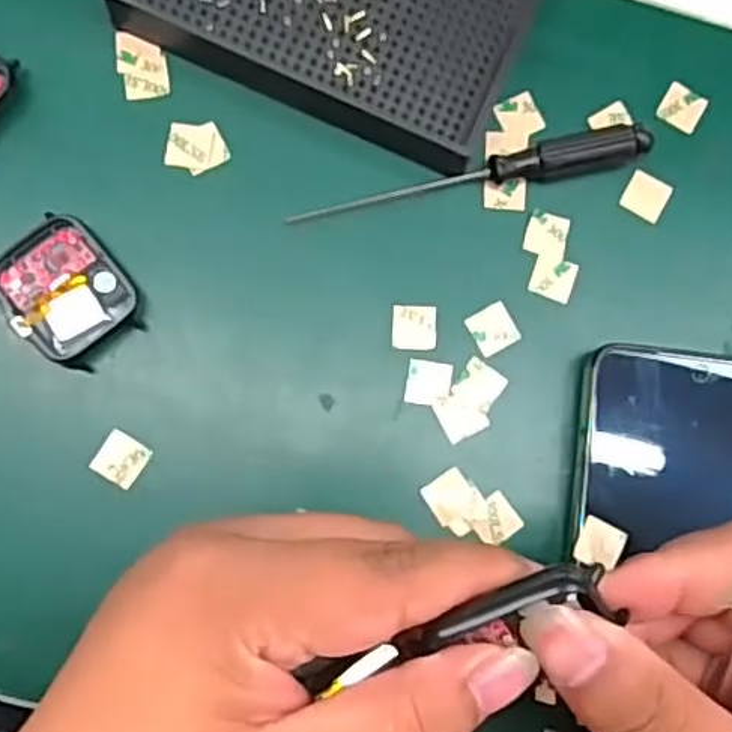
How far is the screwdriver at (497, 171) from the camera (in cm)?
31.6
